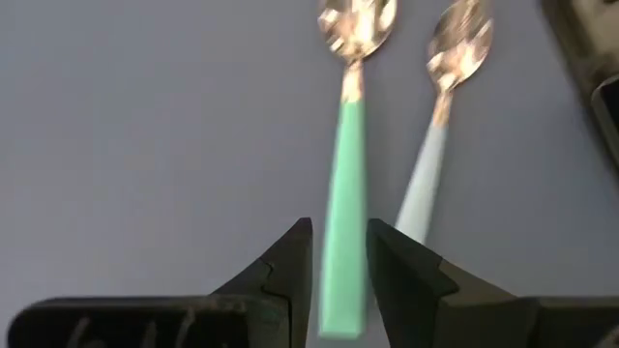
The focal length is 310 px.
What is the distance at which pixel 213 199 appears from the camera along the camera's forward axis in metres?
0.161

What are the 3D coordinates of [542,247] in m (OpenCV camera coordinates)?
(0.112, 0.035, 0.152)

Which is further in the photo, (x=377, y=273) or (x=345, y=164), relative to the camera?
(x=345, y=164)

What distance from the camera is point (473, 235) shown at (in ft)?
0.504

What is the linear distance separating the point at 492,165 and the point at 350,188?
7.5cm

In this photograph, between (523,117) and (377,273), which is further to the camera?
(523,117)

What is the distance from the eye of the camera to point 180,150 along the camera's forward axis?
0.166 m

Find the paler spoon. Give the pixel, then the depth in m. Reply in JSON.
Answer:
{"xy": [422, 184], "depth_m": 0.154}

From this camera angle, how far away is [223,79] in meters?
0.171

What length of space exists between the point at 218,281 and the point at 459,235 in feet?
0.399

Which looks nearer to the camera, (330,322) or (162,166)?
(330,322)

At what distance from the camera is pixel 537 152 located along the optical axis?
159 millimetres

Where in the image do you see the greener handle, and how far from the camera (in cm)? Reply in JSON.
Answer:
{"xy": [344, 193], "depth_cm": 15.1}

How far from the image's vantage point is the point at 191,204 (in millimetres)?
161

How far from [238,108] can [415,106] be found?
0.094 metres

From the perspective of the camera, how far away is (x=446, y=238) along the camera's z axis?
6.06 inches

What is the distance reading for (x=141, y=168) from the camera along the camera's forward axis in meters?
0.165

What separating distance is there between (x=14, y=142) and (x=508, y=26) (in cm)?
27.9

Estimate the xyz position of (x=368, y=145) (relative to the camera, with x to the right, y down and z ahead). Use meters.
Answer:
(0.029, -0.016, 0.163)
